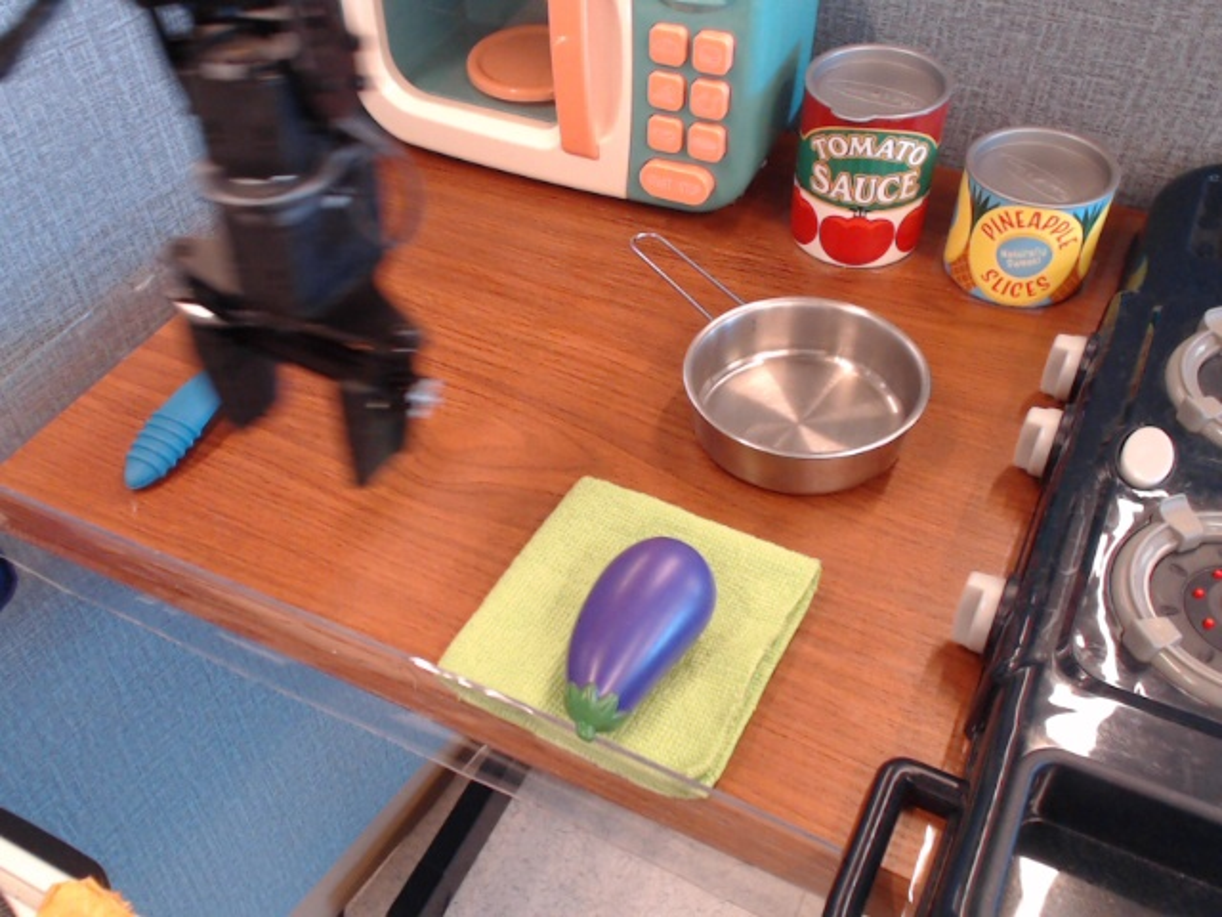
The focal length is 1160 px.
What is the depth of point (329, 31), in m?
0.32
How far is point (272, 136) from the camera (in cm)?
32.4
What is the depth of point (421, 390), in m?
0.37
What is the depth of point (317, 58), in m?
0.31
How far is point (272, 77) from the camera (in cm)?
31.2
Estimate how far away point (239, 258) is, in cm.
36.0
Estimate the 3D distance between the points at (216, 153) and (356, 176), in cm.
4.4
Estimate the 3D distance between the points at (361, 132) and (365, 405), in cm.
8.5
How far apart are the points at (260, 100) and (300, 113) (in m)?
0.01
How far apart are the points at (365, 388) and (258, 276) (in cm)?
4.8
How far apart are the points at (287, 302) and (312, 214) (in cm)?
3.0
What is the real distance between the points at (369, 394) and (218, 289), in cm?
7.2
